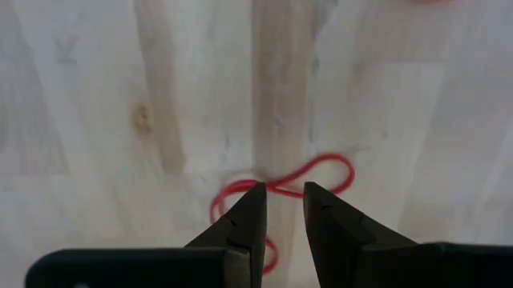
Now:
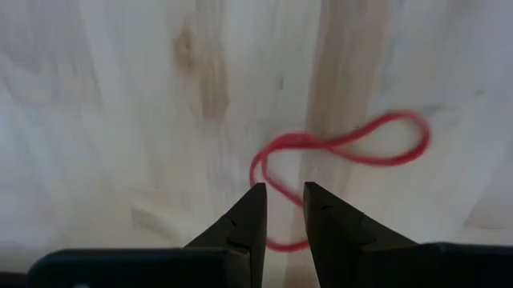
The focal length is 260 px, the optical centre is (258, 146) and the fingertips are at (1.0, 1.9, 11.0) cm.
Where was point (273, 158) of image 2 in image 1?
[228, 201]
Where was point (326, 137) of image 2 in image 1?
[271, 179]
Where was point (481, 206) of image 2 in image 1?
[406, 221]
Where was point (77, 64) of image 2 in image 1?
[41, 136]
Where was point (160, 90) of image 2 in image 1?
[122, 153]
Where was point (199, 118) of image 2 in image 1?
[160, 173]
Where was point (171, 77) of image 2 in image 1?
[131, 142]
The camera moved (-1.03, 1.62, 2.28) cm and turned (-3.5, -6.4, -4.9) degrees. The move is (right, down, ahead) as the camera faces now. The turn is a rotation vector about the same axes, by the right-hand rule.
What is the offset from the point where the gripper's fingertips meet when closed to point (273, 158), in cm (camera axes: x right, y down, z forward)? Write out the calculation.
Same point in image 1: (228, 201)
Lens distortion: small
Corrected for the turn = (228, 201) rotated by (3.5, 6.4, 4.9) degrees = (253, 183)
Shift in y = 183 - 158 = 25 px
Pixels from centre = 183 - 146 = 37 px
Depth = (focal length · move down - pixels from centre · move ahead) / shift = (260 · 1.62 - 37 · 2.28) / 25 = (421.2 - 84.36) / 25 = 336.84 / 25 = 13.5 cm
Right of the camera = (x - centre x) · depth / focal length = (273 - 258) · 13.5 / 260 = 0.8 cm
Down from the camera = (y - centre y) · depth / focal length = (158 - 146) · 13.5 / 260 = 0.6 cm
Offset = (right, down, depth) - fingertips = (0.8, 0.6, 13.5) - (1.0, 1.9, 11.0) = (-0.2, -1.3, 2.5) cm
Between the fingers? no
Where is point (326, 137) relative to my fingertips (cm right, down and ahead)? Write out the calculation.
Same point in image 1: (271, 179)
Lens distortion: small
Corrected for the turn = (271, 179) rotated by (3.5, 6.4, 4.9) degrees = (298, 165)
Shift in x = 298 - 326 = -28 px
Pixels from centre = 298 - 258 = 40 px
Depth = (focal length · move right - pixels from centre · move ahead) / shift = (260 · (-1.03) - 40 · 2.28) / (-28) = (-267.8 - 91.2) / (-28) = -359 / (-28) = 12.8 cm
Right of the camera = (x - centre x) · depth / focal length = (326 - 258) · 12.8 / 260 = 3.3 cm
Down from the camera = (y - centre y) · depth / focal length = (137 - 146) · 12.8 / 260 = -0.4 cm
Offset = (right, down, depth) - fingertips = (3.3, -0.4, 12.8) - (1.0, 1.9, 11.0) = (2.3, -2.3, 1.8) cm
Between the fingers? no
